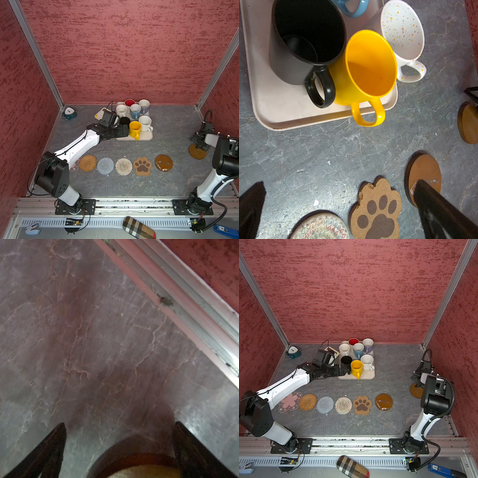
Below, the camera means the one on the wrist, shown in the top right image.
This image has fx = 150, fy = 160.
<question>Need the vertical delta between the gripper's pointing axis and the yellow cup located at <370, 64> in tool coordinates. Use mm. Digits only. Count down as positive.</question>
<answer>-30</answer>
<question>Could you tell me the side and height adjustment to line the gripper up with the black cup located at <307, 29>? Use mm. Digits only. Count right and down as positive.</question>
<answer>-45, -76</answer>
<question>By how much, and which way, is the yellow cup located at <370, 64> off to the side of the gripper? Use mm. Digits only. Count right as positive.</question>
<answer>+52</answer>
<question>how far do the fingers have to go forward to get to the yellow cup located at <370, 64>
Use mm. Digits only.</question>
<answer>178</answer>
